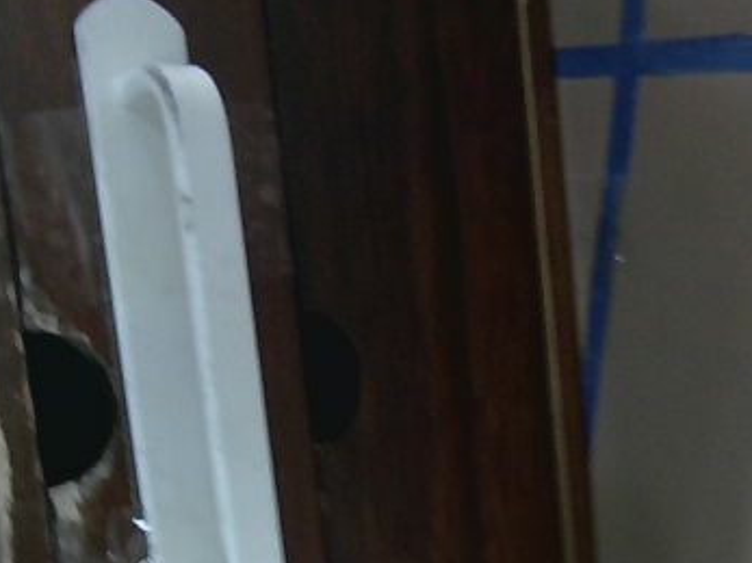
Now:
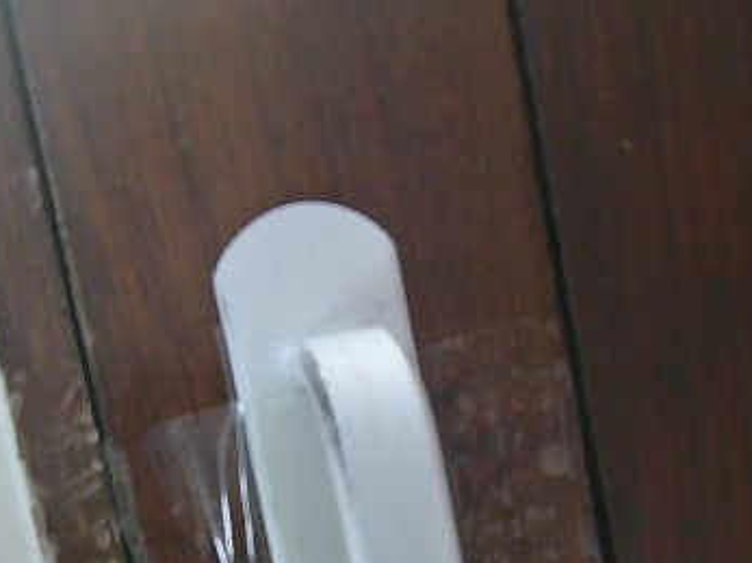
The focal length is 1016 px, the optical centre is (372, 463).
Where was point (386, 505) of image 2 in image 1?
[201, 153]
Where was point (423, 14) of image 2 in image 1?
out of view
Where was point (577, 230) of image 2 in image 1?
[287, 61]
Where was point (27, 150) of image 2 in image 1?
out of view
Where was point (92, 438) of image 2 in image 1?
out of view
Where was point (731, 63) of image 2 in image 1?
out of view
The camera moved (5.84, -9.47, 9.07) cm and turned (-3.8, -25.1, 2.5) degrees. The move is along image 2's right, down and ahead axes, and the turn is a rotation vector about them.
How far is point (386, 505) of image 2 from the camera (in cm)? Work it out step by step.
Same point in image 1: (201, 153)
Lens distortion: small
With the camera's turn undone = (201, 153) rotated by (3.8, 25.1, -2.5) degrees = (640, 68)
Disparity in y = 68 - 505 = -437 px
Pixels from centre = 68 - 463 = -395 px
Depth = (focal length × move down - pixels from centre × move ahead) / disparity = (1016 × (-9.47) - (-395) × 9.07) / (-437) = (-9621.52 - (-3582.65)) / (-437) = -6038.87 / (-437) = 13.8 cm
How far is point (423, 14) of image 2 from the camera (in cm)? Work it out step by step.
Same point in image 1: out of view, so can't triangulate
Depth ≈ 16.7 cm
